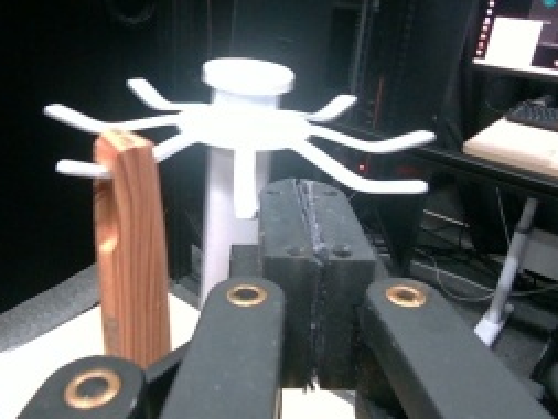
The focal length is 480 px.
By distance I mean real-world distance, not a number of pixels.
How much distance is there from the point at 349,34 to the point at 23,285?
4.781ft

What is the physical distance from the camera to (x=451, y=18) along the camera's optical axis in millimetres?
1533

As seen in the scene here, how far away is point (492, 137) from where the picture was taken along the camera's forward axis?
1208mm

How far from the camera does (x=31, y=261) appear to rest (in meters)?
1.427

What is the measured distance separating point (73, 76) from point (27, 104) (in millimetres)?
160

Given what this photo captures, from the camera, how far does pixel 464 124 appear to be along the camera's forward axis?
1.774 m

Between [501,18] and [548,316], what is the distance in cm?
107.2

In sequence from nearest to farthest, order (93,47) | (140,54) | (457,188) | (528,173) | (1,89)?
(528,173), (1,89), (93,47), (140,54), (457,188)

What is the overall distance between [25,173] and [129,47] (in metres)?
0.495

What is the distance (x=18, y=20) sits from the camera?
114.6 centimetres

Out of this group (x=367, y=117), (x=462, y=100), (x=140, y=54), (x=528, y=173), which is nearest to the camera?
(x=528, y=173)

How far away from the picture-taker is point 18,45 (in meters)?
1.166

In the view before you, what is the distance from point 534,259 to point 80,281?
148.7 centimetres

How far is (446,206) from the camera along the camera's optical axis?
88.27 inches

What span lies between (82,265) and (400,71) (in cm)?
134.2

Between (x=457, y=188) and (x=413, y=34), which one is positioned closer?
(x=413, y=34)

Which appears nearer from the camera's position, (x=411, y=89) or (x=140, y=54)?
(x=140, y=54)

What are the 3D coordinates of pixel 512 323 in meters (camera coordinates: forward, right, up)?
(1.735, 0.816, -0.396)

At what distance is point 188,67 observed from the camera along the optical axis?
1432mm

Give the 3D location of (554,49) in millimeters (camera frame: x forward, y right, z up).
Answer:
(1322, 751, 438)

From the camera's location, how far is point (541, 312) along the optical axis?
180.8 cm

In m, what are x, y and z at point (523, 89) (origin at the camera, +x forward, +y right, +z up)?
(1.637, 0.823, 0.407)
